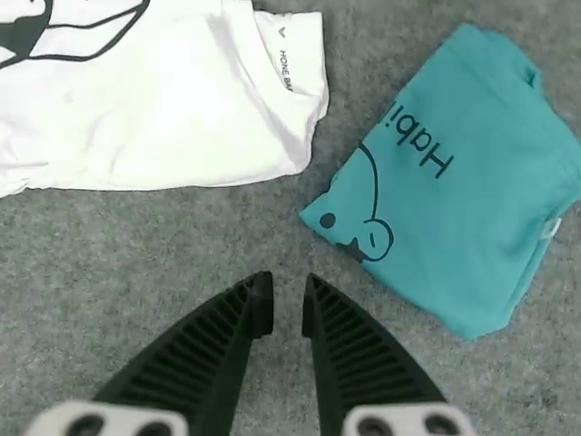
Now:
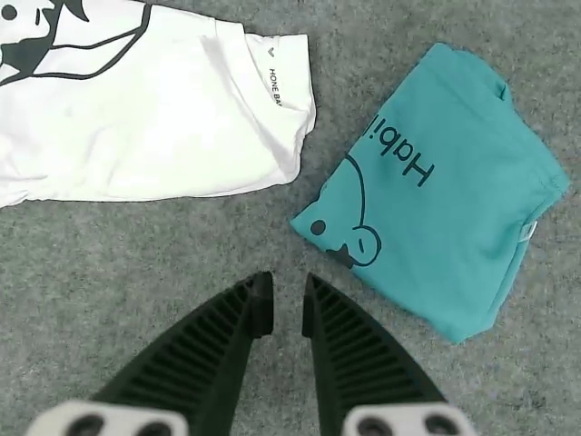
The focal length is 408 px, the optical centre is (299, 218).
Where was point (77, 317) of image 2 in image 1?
[81, 307]
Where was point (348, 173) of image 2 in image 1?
[361, 162]
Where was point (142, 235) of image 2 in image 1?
[146, 225]
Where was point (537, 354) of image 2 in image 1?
[552, 352]
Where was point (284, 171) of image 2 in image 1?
[294, 160]
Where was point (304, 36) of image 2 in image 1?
[318, 14]
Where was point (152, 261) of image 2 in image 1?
[157, 251]
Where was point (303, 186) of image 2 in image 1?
[313, 175]
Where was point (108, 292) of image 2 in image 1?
[111, 283]
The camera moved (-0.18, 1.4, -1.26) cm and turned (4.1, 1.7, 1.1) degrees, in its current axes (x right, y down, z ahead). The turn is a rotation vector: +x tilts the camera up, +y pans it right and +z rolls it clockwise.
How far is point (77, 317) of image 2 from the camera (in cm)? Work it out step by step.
In image 1: (81, 307)
Lens distortion: small
Without the rotation = (81, 307) rotated by (-4.1, -1.7, -1.1) degrees = (63, 344)
Disparity in y = 344 - 317 = 27 px
Pixels from centre = 344 - 218 = 126 px
Depth = (focal length × move down - pixels from centre × move ahead) / disparity = (408 × 1.4 - 126 × (-1.26)) / 27 = (571.2 - (-158.76)) / 27 = 729.96 / 27 = 27.0 cm
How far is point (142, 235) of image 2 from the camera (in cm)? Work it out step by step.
In image 1: (146, 225)
Lens distortion: small
Without the rotation = (146, 225) rotated by (-4.1, -1.7, -1.1) degrees = (132, 258)
Disparity in y = 258 - 235 = 23 px
Pixels from centre = 258 - 218 = 40 px
Depth = (focal length × move down - pixels from centre × move ahead) / disparity = (408 × 1.4 - 40 × (-1.26)) / 23 = (571.2 - (-50.4)) / 23 = 621.6 / 23 = 27.0 cm
